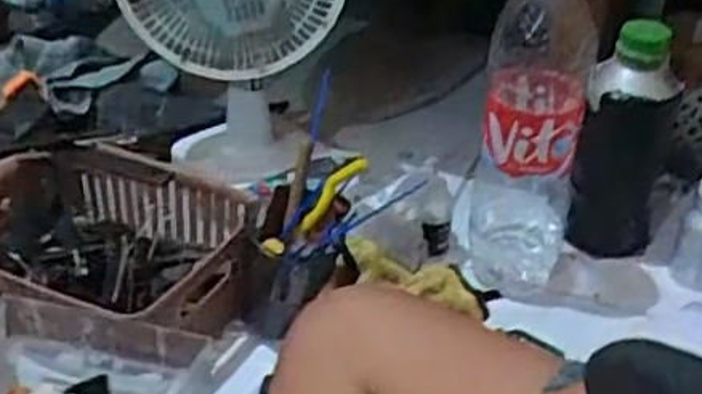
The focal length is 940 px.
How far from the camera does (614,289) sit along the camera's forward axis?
917mm

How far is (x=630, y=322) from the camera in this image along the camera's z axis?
873 mm

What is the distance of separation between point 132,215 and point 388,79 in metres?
0.408

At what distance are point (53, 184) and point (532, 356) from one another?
509 mm

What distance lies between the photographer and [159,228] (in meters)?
0.899

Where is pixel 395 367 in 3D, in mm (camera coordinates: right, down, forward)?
(28, 107, 591)

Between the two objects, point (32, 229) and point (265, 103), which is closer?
point (32, 229)

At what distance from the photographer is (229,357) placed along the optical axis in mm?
837

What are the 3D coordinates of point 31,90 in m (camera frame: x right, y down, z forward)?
(-0.320, -0.107, 0.939)

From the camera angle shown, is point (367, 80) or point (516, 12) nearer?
point (516, 12)

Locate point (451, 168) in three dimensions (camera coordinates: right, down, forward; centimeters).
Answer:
(11.1, -3.1, 104.6)

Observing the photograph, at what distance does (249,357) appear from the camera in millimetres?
831

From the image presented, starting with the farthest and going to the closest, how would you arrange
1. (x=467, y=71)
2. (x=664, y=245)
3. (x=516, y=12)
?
(x=467, y=71) → (x=664, y=245) → (x=516, y=12)

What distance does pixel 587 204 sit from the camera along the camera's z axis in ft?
2.974

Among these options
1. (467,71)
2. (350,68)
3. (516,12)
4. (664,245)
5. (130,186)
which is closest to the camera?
(516,12)

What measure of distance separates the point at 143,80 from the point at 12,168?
226 mm

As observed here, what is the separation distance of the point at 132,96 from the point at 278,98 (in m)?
0.159

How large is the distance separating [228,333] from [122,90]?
0.344 metres

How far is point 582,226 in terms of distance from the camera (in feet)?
2.992

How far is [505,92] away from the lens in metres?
0.817

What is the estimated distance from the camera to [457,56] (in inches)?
50.78

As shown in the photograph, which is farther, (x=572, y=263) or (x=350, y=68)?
(x=350, y=68)

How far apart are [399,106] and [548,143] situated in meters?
0.443
